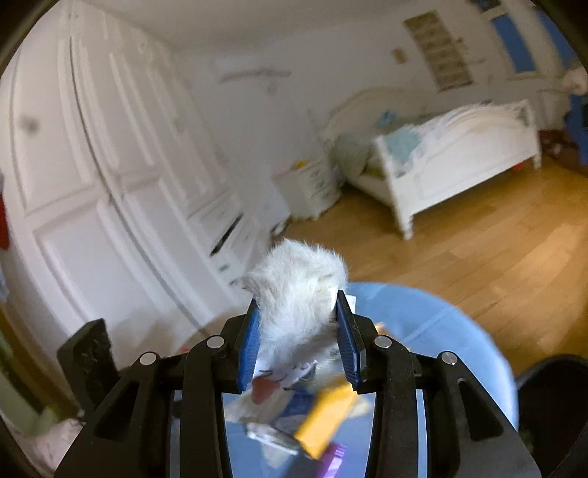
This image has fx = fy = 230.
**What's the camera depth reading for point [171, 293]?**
The camera is 30.6 inches from point [171, 293].

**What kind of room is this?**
A bedroom with a wooden floor

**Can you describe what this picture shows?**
A black gripper with blue-edged fingers holds something white and fluffy above a blue surface with assorted items on it, in a room with a white bed, a white wardrobe and a wooden floor.

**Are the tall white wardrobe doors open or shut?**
The tall white wardrobe doors are shut.

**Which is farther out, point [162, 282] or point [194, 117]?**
Point [194, 117] is the more distant one.

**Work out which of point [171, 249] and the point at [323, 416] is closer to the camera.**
The point at [323, 416] is closest.

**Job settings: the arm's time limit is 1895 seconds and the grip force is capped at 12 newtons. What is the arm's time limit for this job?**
1895 seconds

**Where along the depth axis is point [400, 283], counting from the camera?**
About 44.9 inches from the camera.

